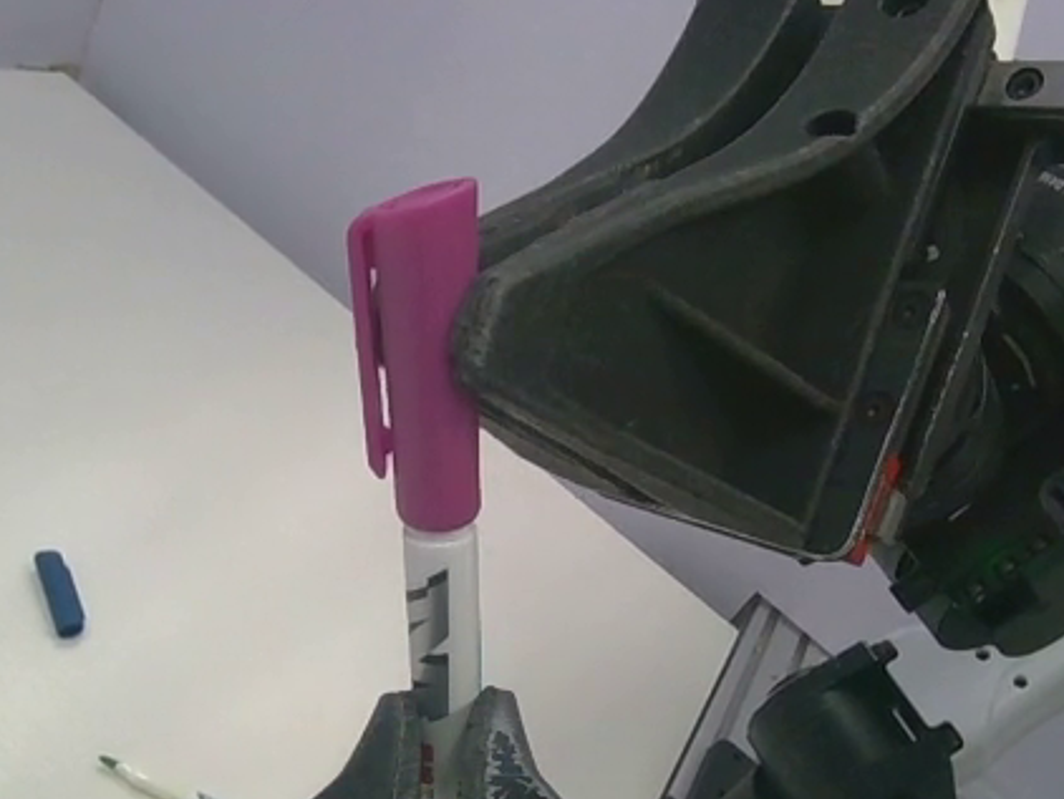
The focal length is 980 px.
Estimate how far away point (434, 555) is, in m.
0.129
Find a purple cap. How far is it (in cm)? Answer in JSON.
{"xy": [412, 243], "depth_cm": 10.9}
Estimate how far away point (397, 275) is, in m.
0.111
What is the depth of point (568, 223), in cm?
13.0
